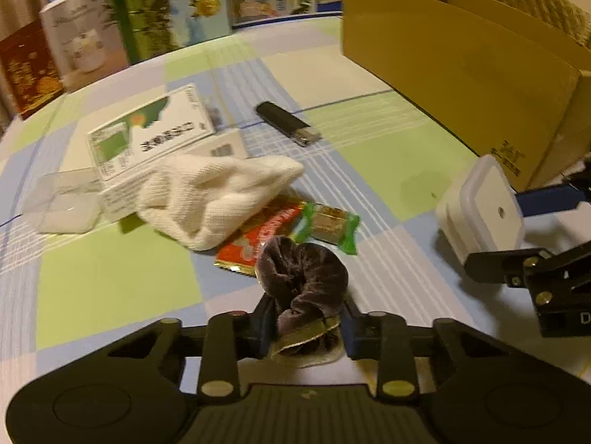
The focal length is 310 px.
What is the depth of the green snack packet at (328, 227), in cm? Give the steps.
Physical size ≈ 4.0 cm
Endpoints: (299, 221), (354, 234)
Apparent size = √((354 - 299)² + (234 - 221)²) = 57 px
Distance = focal length × physical size / apparent size = 310 × 4.0 / 57 = 21.8 cm
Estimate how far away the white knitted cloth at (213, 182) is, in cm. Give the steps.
Physical size ≈ 5.2 cm
Endpoints: (191, 155), (245, 220)
Apparent size = √((245 - 191)² + (220 - 155)²) = 85 px
Distance = focal length × physical size / apparent size = 310 × 5.2 / 85 = 19.0 cm
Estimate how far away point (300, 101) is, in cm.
33.4
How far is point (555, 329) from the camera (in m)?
0.092
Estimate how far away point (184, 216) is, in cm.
18.2
